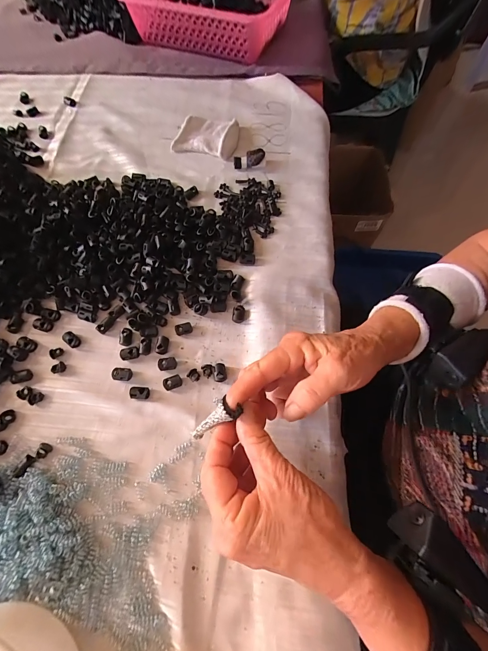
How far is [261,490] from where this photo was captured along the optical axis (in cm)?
18.6

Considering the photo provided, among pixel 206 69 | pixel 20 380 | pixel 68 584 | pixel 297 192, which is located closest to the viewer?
pixel 68 584

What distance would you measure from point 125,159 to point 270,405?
42.2 cm

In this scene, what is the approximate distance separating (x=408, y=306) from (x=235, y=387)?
0.558ft

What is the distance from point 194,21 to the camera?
0.441 metres

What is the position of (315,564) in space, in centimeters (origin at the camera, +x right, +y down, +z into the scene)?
(4.0, 13.4, 16.5)

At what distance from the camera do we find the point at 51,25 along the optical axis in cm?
53.5

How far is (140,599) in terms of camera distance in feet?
0.798

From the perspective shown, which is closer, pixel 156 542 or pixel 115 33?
pixel 156 542

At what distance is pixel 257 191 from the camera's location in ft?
1.300

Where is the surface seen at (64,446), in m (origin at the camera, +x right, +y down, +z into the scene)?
(-0.182, 0.122, 0.285)

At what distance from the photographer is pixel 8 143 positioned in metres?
0.429

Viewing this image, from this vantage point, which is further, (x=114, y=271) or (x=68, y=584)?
(x=114, y=271)

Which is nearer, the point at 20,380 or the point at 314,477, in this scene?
the point at 314,477

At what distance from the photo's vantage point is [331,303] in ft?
1.143

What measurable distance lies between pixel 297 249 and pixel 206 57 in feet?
1.328

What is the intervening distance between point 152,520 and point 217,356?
16.6cm

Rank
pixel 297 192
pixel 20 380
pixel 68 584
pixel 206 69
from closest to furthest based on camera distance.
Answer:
pixel 68 584 → pixel 20 380 → pixel 297 192 → pixel 206 69

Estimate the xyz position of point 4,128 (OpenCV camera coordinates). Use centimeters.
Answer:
(-38.9, -32.1, 44.0)

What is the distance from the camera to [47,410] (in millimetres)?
299

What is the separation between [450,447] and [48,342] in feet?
1.430

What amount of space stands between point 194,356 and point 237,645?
248 millimetres

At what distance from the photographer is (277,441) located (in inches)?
11.30
